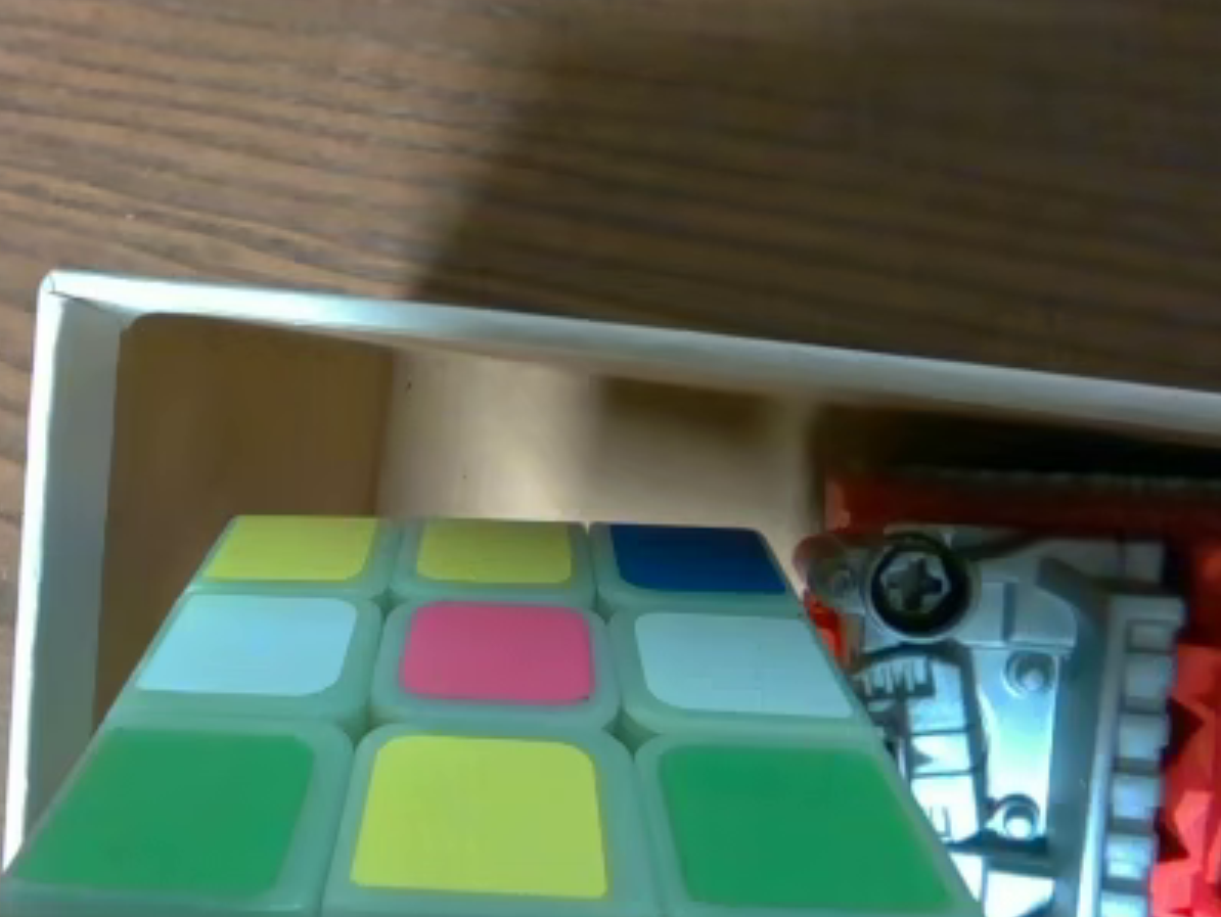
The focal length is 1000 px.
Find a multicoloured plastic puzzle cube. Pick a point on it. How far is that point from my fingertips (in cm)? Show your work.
Where the fingertips would meet: at (479, 882), depth ≈ 9.5 cm
Multicoloured plastic puzzle cube: at (480, 826), depth ≈ 6.2 cm
Ahead = object depth - fingertip depth = 6.2 - 9.5 = -3.3 cm
Right of the fingertips ≈ 0.0 cm
Down from the fingertips ≈ -1.6 cm
Total distance = √(ahead² + right² + down²) = √((-3.3)² + 0.0² + (-1.6)²) = 3.7 cm
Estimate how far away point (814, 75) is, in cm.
17.2
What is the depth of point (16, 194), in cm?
21.0
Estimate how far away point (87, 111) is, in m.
0.204
